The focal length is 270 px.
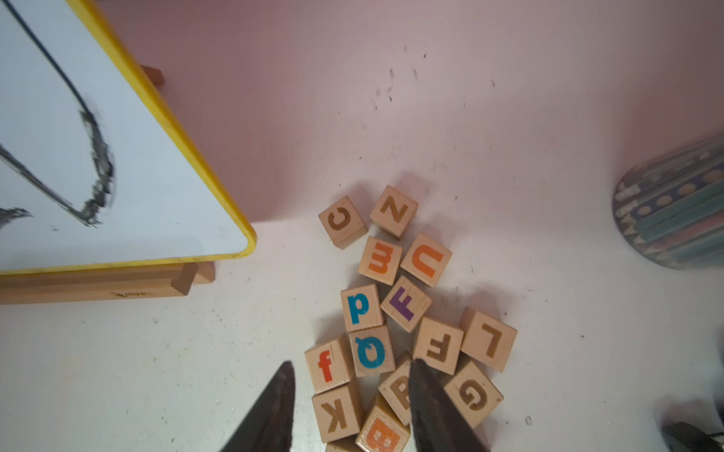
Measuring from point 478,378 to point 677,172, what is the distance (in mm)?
185

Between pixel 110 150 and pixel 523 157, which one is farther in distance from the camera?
pixel 523 157

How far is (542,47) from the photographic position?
264 millimetres

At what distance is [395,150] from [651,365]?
9.99 inches

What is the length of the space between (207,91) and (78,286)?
0.722 ft

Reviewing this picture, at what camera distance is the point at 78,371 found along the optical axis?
0.265m

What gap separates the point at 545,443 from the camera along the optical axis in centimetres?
20.7

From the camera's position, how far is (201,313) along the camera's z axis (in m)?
0.259

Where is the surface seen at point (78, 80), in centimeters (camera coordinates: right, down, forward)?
(-12.9, -6.2, 11.9)

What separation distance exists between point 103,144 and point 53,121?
21 mm

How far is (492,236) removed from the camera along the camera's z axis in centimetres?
23.7

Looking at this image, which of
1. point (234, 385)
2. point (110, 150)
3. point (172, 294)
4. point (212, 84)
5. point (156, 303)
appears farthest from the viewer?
point (212, 84)

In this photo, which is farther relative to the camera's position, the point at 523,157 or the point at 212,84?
the point at 212,84

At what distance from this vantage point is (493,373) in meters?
0.219

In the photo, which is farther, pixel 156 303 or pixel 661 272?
pixel 156 303

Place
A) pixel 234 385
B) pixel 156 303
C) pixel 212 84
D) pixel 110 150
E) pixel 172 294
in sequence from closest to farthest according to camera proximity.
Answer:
1. pixel 110 150
2. pixel 172 294
3. pixel 234 385
4. pixel 156 303
5. pixel 212 84

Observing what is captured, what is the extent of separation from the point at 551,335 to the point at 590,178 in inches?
5.09

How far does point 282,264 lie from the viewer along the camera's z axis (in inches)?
10.14

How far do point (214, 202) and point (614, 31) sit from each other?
0.378m

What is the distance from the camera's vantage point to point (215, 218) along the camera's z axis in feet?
0.593

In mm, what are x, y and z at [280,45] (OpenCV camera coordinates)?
(-94, -195, 307)

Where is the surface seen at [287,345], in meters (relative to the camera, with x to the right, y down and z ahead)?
(-0.068, 0.100, 0.243)

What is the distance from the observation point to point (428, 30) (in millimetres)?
285
